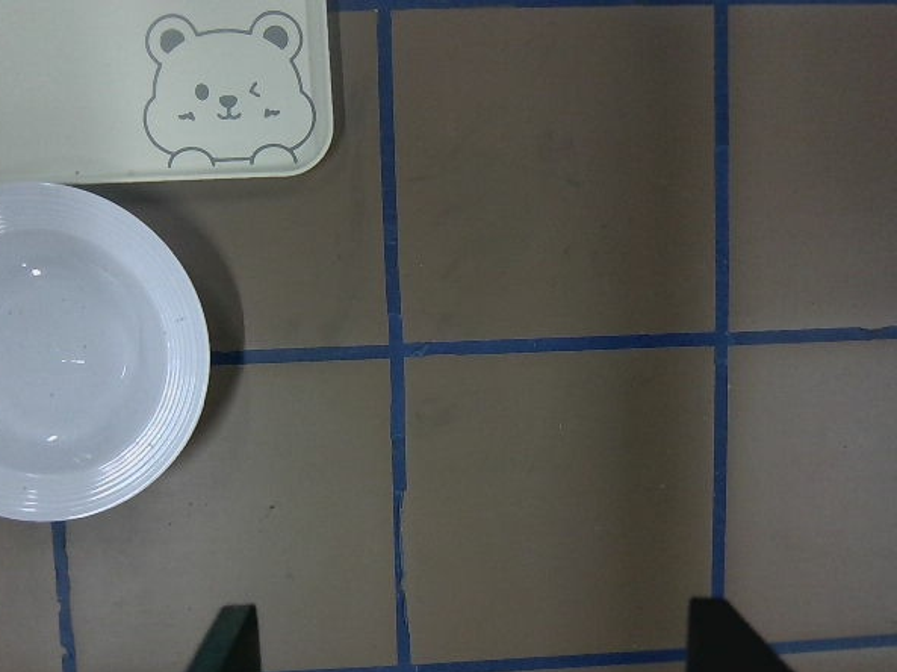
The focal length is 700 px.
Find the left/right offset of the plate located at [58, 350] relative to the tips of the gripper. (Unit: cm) left 26.1 centimetres
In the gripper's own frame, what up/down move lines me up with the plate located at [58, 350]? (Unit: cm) up 3.0 centimetres
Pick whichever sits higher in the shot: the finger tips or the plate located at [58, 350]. the plate located at [58, 350]
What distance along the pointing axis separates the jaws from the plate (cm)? roughly 33.1 centimetres
